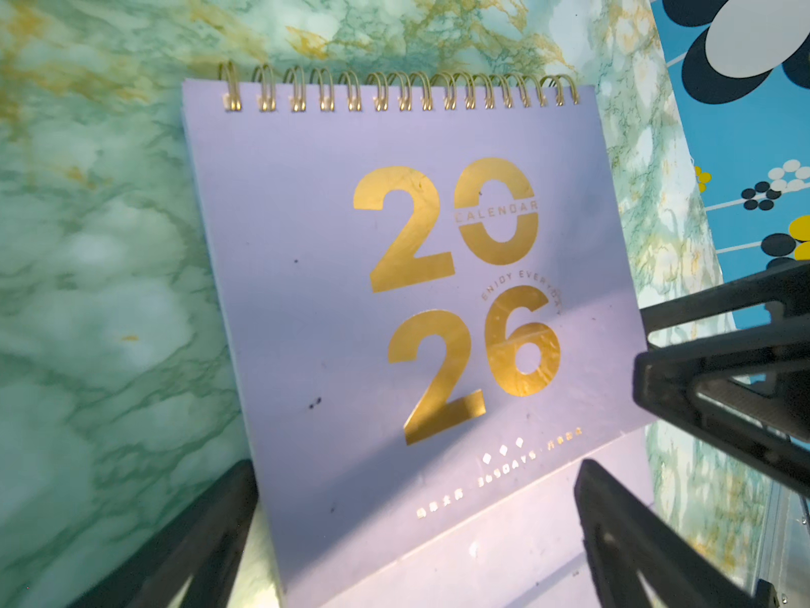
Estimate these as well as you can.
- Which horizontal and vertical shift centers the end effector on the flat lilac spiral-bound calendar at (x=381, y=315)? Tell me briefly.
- 0.9 cm left and 3.2 cm up, then it's aligned.
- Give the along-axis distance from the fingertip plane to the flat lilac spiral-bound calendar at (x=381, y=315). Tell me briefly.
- 2.9 cm from the fingertips.
